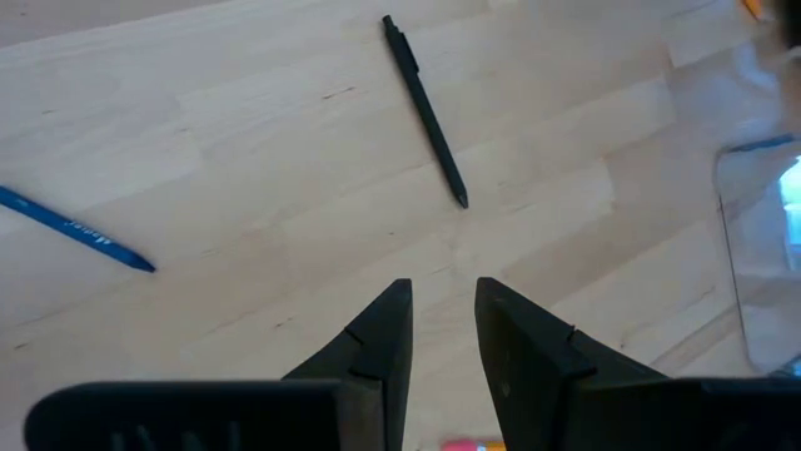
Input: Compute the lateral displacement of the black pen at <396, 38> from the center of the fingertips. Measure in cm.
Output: Left by 1.7cm
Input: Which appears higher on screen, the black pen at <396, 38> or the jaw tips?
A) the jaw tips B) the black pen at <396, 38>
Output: B
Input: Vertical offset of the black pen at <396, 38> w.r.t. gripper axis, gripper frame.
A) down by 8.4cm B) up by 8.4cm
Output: B
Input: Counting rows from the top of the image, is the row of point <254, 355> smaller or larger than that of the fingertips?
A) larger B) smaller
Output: A
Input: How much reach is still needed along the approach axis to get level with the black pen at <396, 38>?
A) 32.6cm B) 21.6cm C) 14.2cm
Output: B
